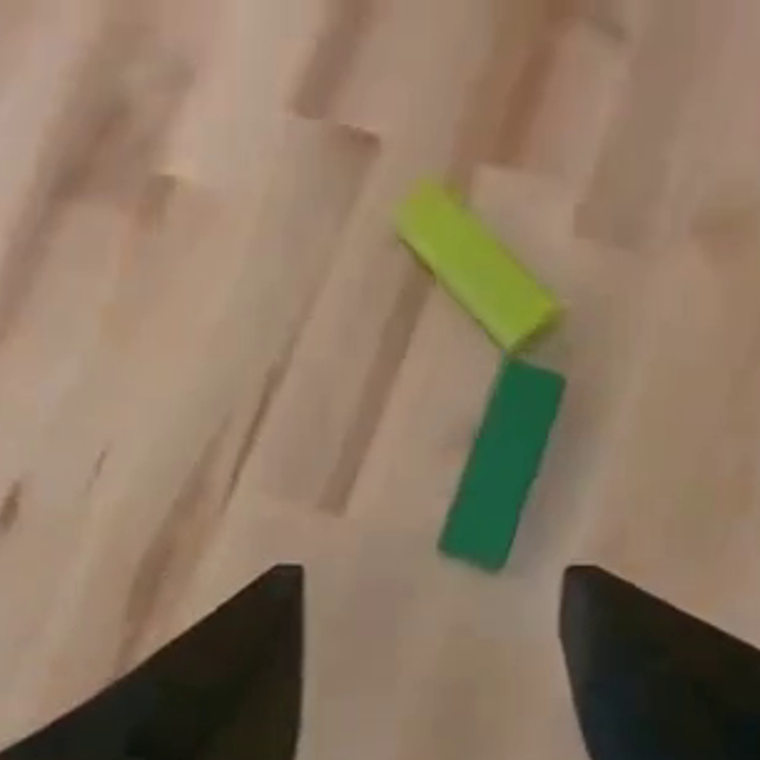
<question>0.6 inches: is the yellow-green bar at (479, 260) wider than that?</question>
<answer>yes</answer>
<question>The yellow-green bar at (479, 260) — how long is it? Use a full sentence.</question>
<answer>The overall length of the yellow-green bar at (479, 260) works out to 3.0 inches.</answer>
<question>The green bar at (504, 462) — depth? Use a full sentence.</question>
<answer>The range from the camera to the green bar at (504, 462) is 11.4 inches.</answer>
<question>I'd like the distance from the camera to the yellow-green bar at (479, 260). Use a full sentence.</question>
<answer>The image puts the yellow-green bar at (479, 260) at a depth of 12.1 inches.</answer>
